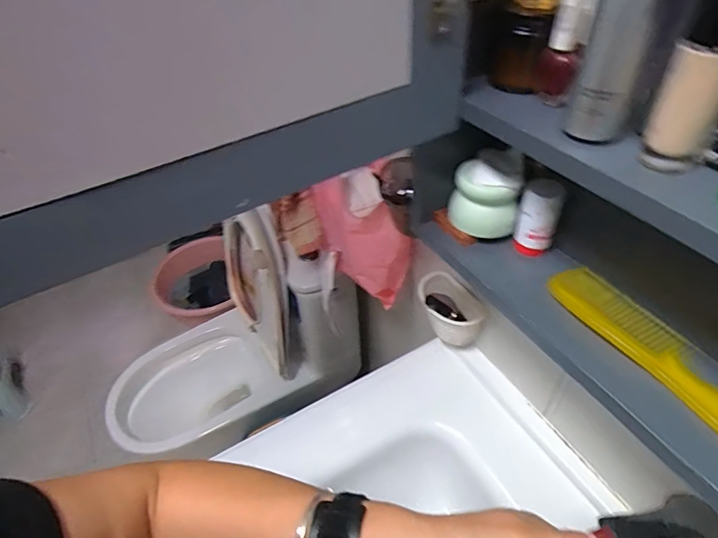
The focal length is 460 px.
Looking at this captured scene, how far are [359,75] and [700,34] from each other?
0.688 feet

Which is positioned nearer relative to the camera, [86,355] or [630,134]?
[630,134]

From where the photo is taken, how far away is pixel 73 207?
0.288 metres

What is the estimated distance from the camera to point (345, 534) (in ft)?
1.001

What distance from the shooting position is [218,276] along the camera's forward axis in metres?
2.167

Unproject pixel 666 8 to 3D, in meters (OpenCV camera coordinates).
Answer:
(0.188, -0.160, 0.279)

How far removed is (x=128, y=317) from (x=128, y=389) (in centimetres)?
71.4

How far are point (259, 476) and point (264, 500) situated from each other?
2.6 centimetres

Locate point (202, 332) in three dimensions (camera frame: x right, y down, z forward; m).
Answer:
(-0.492, 0.199, 1.437)

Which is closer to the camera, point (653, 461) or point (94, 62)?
point (94, 62)

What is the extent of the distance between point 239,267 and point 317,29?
1.162m

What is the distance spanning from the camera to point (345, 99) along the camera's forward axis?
0.349m

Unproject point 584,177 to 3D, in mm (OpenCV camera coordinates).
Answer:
(163, -66, 329)

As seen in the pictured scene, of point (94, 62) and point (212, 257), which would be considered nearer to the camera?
point (94, 62)

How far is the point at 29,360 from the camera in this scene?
6.214 feet

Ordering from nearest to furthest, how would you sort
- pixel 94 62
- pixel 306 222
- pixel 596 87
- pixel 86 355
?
1. pixel 94 62
2. pixel 596 87
3. pixel 306 222
4. pixel 86 355

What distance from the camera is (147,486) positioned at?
338 mm

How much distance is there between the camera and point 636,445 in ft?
1.997

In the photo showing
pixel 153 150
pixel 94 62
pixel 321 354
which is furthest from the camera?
pixel 321 354

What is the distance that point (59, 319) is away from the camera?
1931mm

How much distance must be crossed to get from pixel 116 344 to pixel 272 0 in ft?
6.818

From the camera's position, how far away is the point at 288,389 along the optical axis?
1.288 meters

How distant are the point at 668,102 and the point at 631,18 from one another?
0.189ft
